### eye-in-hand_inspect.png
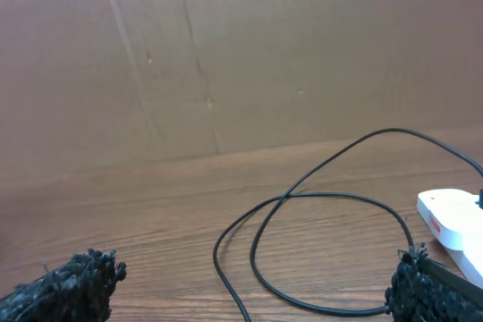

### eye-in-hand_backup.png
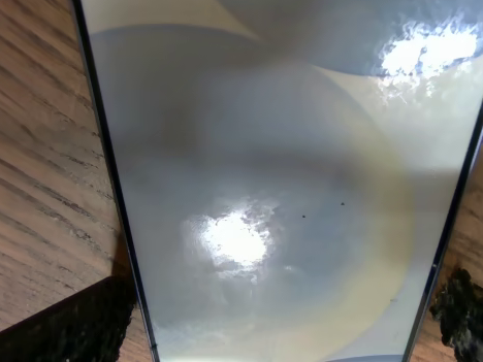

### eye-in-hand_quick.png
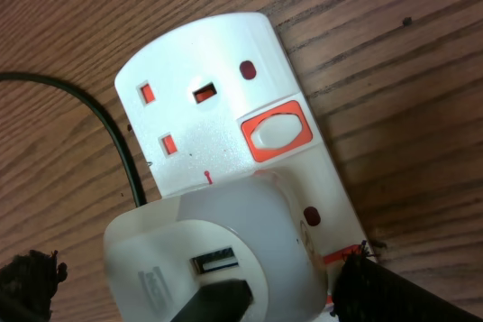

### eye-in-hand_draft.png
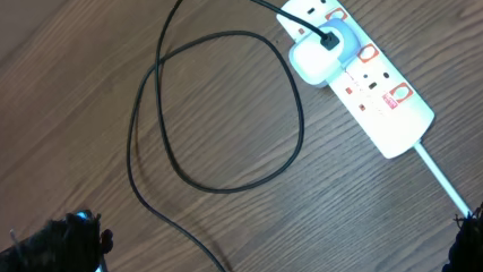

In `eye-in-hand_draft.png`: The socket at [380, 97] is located 300 millimeters from the end effector's fingertips.
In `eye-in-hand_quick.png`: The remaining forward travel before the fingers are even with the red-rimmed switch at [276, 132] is 25 millimeters.
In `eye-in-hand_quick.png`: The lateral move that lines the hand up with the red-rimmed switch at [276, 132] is 26 millimeters right.
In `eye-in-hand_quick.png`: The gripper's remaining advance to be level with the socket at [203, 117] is 34 millimeters.
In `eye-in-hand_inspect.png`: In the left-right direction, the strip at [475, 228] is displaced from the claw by 201 millimeters right.
